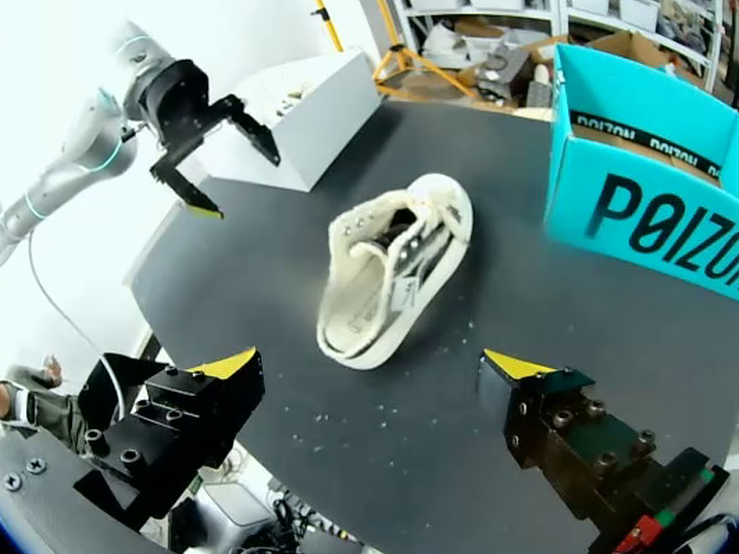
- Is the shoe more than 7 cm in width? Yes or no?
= yes
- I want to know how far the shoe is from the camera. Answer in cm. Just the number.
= 25.7
